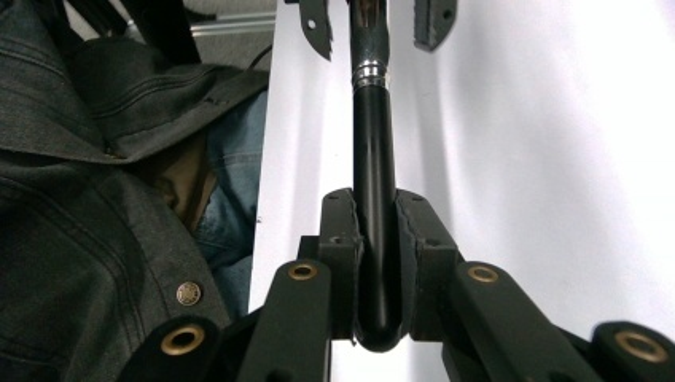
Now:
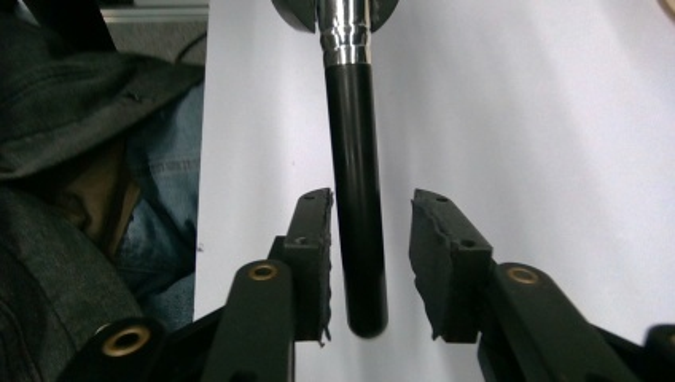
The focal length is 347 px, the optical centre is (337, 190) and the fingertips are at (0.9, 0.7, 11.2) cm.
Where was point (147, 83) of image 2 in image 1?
[223, 89]
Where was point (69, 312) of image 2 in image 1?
[160, 270]
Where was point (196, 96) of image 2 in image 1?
[263, 99]
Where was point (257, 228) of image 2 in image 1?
[305, 207]
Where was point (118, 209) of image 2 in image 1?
[199, 193]
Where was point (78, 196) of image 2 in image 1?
[170, 181]
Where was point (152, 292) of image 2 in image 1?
[222, 265]
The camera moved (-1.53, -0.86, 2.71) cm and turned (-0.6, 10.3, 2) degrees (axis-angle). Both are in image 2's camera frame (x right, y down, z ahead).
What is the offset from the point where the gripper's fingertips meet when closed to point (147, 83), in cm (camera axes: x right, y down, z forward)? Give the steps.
Same point in image 1: (223, 89)
Lens distortion: small
Corrected for the turn = (223, 89) rotated by (0.6, -10.3, -2) degrees = (144, 82)
Parallax in x = 144 - 147 = -3 px, too small to triangulate
Depth by eye ≈ 27.4 cm
Right of the camera = (x - centre x) · depth / focal length = (147 - 337) · 27.4 / 347 = -15.0 cm
Down from the camera = (y - centre y) · depth / focal length = (83 - 190) · 27.4 / 347 = -8.4 cm
Offset = (right, down, depth) - fingertips = (-15.0, -8.4, 27.4) - (0.9, 0.7, 11.2) = (-15.9, -9.1, 16.2) cm
Between the fingers? no
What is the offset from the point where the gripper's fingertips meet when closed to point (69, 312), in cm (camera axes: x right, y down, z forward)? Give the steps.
Same point in image 1: (160, 270)
Lens distortion: small
Corrected for the turn = (160, 270) rotated by (0.6, -10.3, -2) degrees = (76, 283)
Parallax in y = 283 - 312 = -29 px
Pixels from centre = 283 - 190 = 93 px
Depth = (focal length · move down - pixels from centre · move ahead) / parallax = (347 · (-0.86) - 93 · 2.71) / (-29) = (-298.42 - 252.03) / (-29) = -550.45 / (-29) = 19.0 cm
Right of the camera ≈ -14.8 cm
Down from the camera ≈ 6.8 cm
Offset = (right, down, depth) - fingertips = (-14.8, 6.8, 19.0) - (0.9, 0.7, 11.2) = (-15.7, 6.1, 7.8) cm
Between the fingers? no
